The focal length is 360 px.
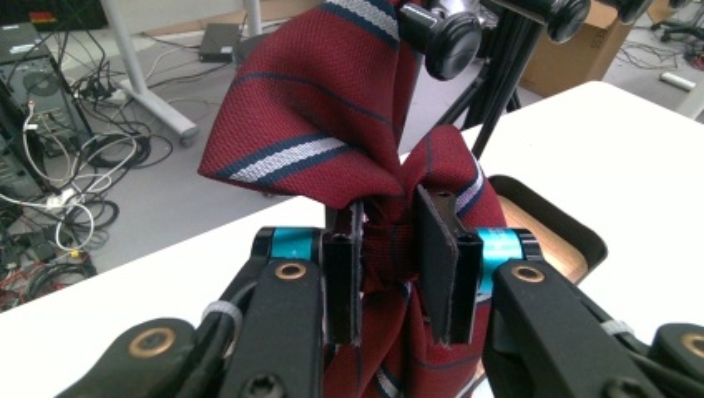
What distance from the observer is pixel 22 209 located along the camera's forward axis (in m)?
1.053

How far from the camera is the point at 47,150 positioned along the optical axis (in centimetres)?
119.4

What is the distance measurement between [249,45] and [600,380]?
1152mm

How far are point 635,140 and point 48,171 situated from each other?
60.37 inches

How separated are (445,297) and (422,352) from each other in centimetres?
5.3

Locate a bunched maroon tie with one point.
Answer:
(316, 106)

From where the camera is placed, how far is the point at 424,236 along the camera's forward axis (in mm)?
93

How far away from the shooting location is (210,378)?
0.053 metres

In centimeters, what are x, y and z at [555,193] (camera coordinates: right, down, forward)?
(18.9, -0.6, 33.5)

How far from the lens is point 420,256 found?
9.6cm

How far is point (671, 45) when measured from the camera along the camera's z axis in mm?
2670

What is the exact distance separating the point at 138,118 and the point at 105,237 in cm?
64.0

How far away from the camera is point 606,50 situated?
1654mm

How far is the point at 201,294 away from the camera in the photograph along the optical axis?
252 millimetres

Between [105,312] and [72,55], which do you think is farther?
[72,55]

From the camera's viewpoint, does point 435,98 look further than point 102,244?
Yes

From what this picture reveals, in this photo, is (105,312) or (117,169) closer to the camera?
(105,312)

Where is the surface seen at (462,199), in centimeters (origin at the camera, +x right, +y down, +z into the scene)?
(3.5, 0.0, 11.6)
